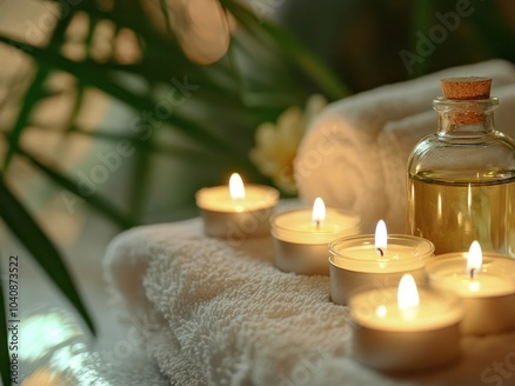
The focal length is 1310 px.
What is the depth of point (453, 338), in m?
0.466
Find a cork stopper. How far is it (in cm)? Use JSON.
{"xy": [466, 87], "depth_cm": 53.3}
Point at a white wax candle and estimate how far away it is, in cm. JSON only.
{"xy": [375, 260], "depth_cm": 52.1}
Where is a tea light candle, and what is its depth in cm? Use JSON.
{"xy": [405, 327], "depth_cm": 46.2}
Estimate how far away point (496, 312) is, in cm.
48.7
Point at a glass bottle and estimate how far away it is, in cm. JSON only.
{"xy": [466, 175], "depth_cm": 54.5}
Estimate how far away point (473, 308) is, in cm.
48.6
